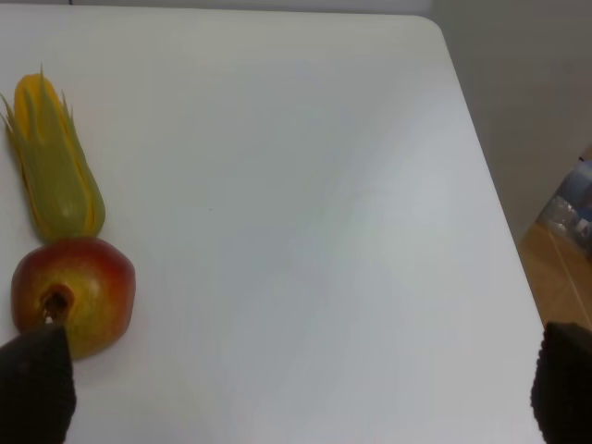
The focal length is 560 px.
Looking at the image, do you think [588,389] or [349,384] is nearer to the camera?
[588,389]

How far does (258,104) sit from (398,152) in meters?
0.14

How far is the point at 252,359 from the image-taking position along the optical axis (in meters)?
0.39

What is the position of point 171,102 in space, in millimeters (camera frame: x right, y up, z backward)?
(-119, 120, -547)

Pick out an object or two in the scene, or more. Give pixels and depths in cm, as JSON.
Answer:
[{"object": "pomegranate", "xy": [79, 291], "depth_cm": 33.3}]

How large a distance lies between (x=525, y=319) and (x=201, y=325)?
237 millimetres

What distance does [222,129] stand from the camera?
52.5cm

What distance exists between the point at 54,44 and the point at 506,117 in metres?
0.63

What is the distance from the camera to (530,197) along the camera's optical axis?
3.447 ft

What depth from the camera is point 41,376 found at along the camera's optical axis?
104mm

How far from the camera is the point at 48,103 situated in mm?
457

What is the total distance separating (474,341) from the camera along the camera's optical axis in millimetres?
400

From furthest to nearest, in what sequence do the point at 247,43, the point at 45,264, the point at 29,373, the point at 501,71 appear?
1. the point at 501,71
2. the point at 247,43
3. the point at 45,264
4. the point at 29,373

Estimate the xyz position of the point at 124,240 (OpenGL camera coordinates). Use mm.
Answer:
(-134, -12, -444)

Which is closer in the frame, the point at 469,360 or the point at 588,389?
the point at 588,389

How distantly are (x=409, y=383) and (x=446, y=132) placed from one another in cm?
25.3

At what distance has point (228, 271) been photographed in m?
0.43

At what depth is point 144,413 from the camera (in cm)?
36.2
